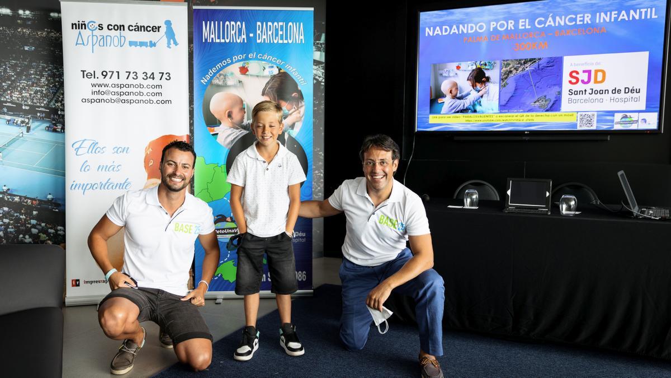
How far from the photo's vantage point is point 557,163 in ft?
12.2

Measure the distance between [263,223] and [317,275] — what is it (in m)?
1.70

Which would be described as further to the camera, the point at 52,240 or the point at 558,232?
the point at 52,240

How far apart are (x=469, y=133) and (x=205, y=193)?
2.16m

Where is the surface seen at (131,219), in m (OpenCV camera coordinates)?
(-0.99, 0.15, 2.29)

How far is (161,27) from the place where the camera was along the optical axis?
3.35 m

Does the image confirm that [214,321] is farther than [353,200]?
Yes

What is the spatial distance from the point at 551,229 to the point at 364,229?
102 centimetres

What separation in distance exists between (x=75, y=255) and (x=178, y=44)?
64.8 inches

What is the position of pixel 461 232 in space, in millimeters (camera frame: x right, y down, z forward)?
(737, 255, 2748)

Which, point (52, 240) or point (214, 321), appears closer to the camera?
point (214, 321)

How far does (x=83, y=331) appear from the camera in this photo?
285 centimetres

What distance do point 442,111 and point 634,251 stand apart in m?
1.92

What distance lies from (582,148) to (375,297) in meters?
2.41

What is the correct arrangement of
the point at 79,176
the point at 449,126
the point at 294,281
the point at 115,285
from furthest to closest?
the point at 449,126 > the point at 79,176 > the point at 294,281 > the point at 115,285

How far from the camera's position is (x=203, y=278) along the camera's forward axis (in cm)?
241

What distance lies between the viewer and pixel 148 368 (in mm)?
2338

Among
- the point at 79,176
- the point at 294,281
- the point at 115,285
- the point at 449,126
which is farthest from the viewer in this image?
the point at 449,126

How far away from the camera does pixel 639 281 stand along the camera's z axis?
2.40 meters

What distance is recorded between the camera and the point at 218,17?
340 cm

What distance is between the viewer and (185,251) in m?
2.36

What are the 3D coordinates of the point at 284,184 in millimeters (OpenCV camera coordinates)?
(-285, -25, 2648)

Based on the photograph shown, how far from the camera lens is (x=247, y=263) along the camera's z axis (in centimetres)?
258
